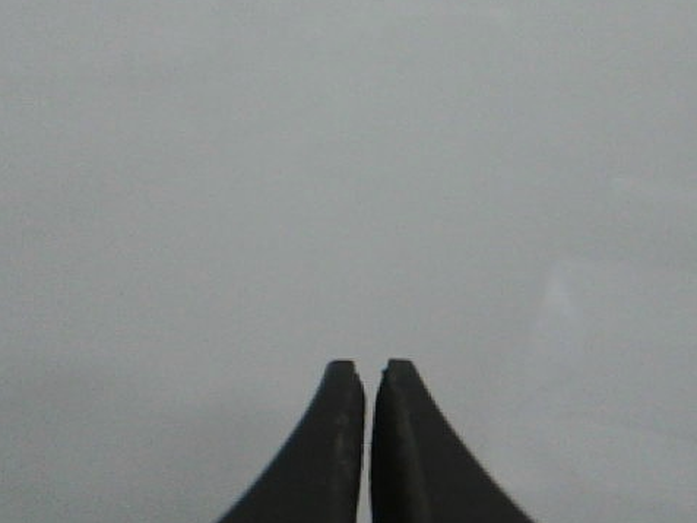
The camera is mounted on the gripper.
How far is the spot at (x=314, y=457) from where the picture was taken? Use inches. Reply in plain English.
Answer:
The range from the camera to the spot at (x=314, y=457) is 3.3 inches.
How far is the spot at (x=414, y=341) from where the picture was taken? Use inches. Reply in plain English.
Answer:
The range from the camera to the spot at (x=414, y=341) is 9.1 inches.
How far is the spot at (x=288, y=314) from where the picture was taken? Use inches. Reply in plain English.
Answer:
The range from the camera to the spot at (x=288, y=314) is 9.1 inches.
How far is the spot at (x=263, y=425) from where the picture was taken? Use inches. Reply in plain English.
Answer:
The range from the camera to the spot at (x=263, y=425) is 9.5 inches.
